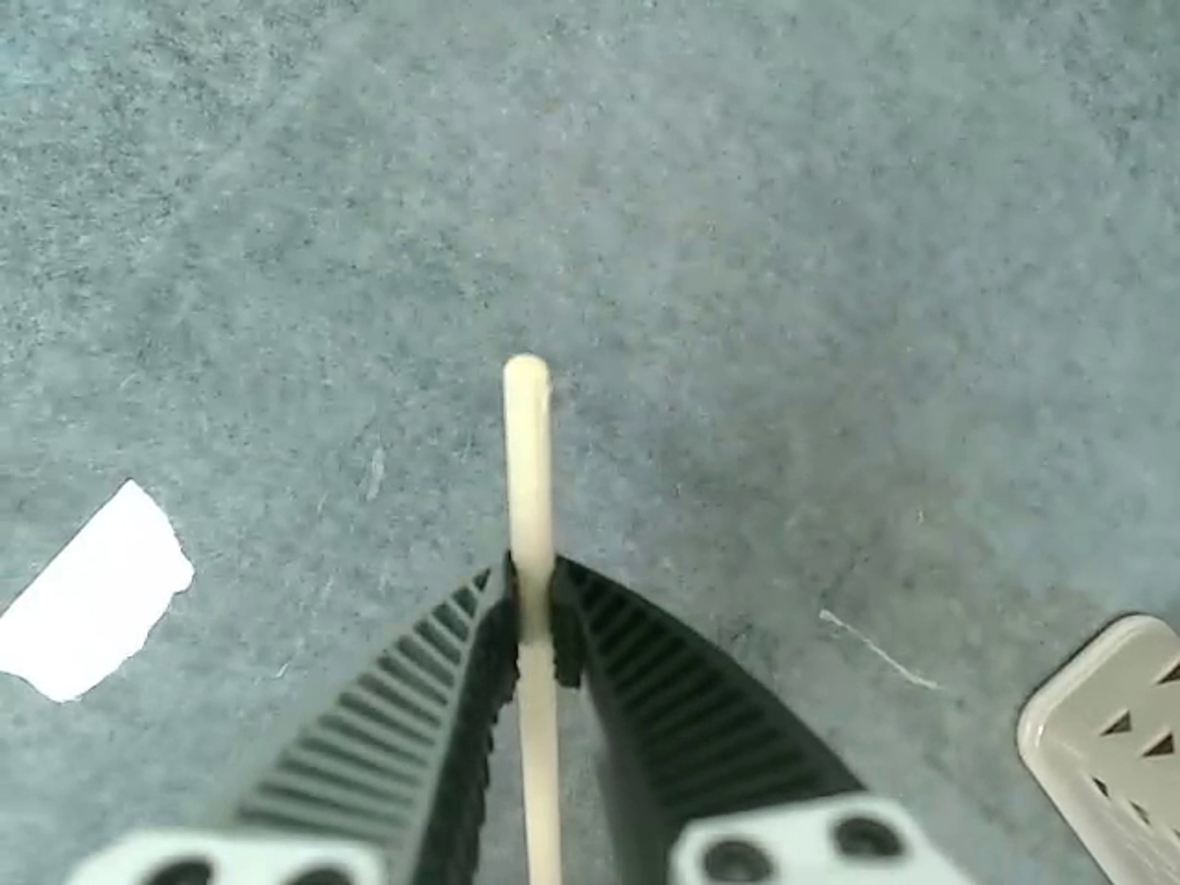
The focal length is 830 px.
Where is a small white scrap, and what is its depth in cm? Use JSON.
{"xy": [94, 589], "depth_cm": 23.7}
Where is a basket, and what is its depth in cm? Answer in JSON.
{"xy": [1116, 729], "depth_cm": 27.4}
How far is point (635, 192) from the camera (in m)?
0.259
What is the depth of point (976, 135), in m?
0.281
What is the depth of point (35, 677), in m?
0.236
